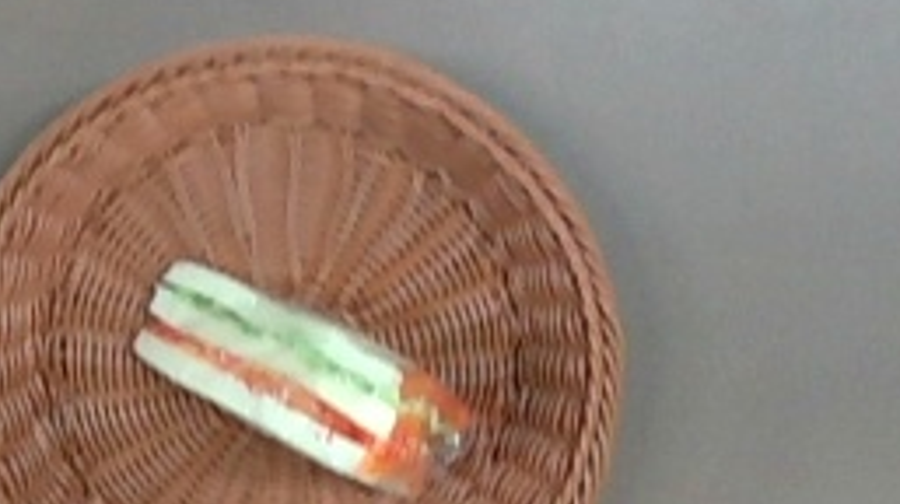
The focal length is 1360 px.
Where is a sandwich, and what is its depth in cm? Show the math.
Location: (306, 383)
Edges: (271, 435), (335, 322)
Size in the image = sqrt((335 - 271)^2 + (435 - 322)^2) = 130 px
Physical size: about 5.1 cm
Depth = focal length * physical size / size in the image = 1360 * 5.1 / 130 = 53.4 cm
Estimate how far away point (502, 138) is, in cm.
57.1
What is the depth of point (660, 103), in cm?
62.4
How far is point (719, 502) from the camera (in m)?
0.651
